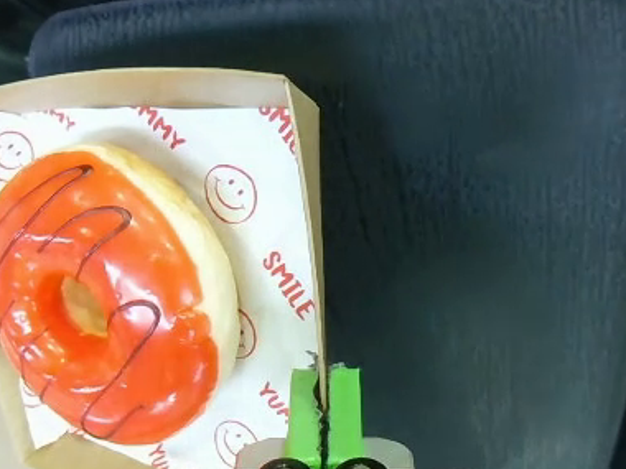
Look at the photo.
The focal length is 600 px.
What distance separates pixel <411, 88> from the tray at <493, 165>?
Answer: Somewhere around 0.041 m.
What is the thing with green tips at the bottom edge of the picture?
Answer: The robot's gripper
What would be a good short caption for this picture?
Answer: Gripper at a boxed donut
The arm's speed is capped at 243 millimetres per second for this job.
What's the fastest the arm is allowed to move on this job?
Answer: The arm may move at up to 243 millimetres per second.
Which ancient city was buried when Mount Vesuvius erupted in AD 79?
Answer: Pompeii was buried by the eruption of Mount Vesuvius in AD 79.
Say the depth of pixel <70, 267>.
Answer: Depth: 0.153 m.
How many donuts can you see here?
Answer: Just one
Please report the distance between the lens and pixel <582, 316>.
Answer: Maybe 0.223 m.
